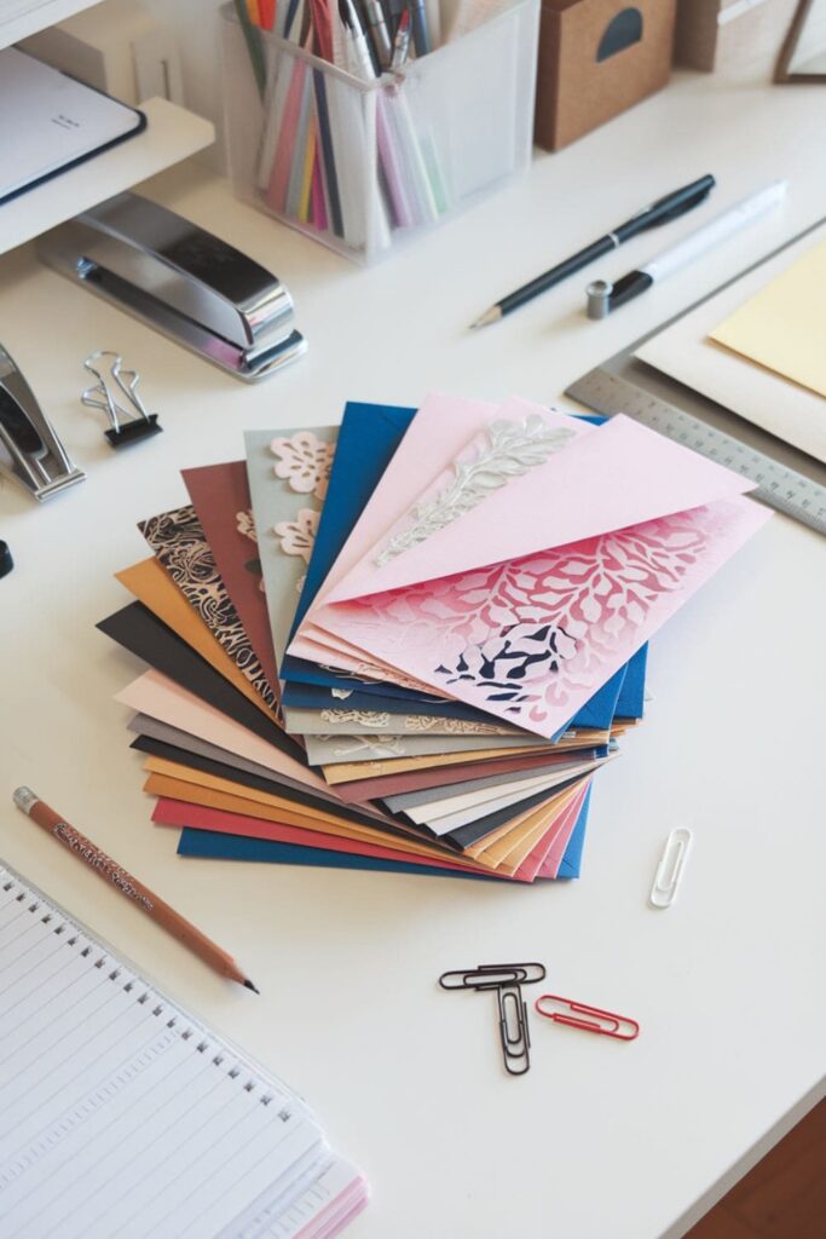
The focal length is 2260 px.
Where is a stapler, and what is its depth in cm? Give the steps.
Pixel: (178, 282)
Endpoints: (64, 223), (305, 350)
Size in pixels = √((305 - 64)² + (350 - 223)²) = 272 px
Physical size ≈ 10.8 cm
Distance = focal length × physical size / size in pixels = 2260 × 10.8 / 272 = 89.7 cm
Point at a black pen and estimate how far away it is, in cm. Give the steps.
Pixel: (605, 246)
Endpoints: (471, 324), (714, 178)
Size in pixels = √((714 - 471)² + (324 - 178)²) = 283 px
Physical size ≈ 11.8 cm
Distance = focal length × physical size / size in pixels = 2260 × 11.8 / 283 = 94.2 cm
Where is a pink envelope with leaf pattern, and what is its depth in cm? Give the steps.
Pixel: (538, 565)
Endpoints: (327, 658), (735, 476)
Size in pixels = √((735 - 327)² + (658 - 476)²) = 447 px
Physical size ≈ 15.2 cm
Distance = focal length × physical size / size in pixels = 2260 × 15.2 / 447 = 76.9 cm
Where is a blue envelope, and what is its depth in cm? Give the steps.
Pixel: (346, 859)
Endpoints: (178, 852), (579, 856)
Size in pixels = √((579 - 178)² + (856 - 852)²) = 401 px
Physical size ≈ 12.9 cm
Distance = focal length × physical size / size in pixels = 2260 × 12.9 / 401 = 72.7 cm
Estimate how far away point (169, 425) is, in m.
0.87
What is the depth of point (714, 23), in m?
1.02
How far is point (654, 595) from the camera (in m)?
0.77
